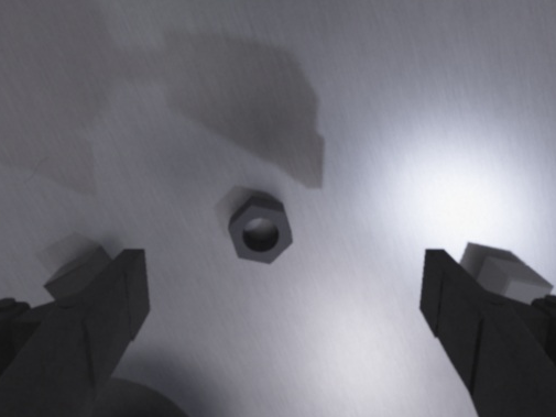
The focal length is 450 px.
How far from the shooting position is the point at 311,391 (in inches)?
9.64

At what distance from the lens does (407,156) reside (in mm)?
202

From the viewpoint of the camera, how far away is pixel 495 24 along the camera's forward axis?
183 millimetres

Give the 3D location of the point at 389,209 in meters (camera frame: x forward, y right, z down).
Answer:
(0.210, 0.053, 0.000)

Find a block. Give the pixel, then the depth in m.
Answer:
(513, 280), 0.199 m

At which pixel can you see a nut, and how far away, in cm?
[254,245], 20.6 cm

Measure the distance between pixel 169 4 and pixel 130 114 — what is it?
0.048 m

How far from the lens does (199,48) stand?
0.604 feet

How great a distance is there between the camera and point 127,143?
19.7 cm

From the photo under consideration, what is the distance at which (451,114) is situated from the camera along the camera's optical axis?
0.642ft

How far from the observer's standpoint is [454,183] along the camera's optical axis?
20.7cm

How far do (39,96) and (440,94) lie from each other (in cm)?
17.1

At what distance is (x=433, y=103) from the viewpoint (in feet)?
0.636

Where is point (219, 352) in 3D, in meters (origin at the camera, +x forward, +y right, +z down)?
(0.235, -0.030, 0.074)
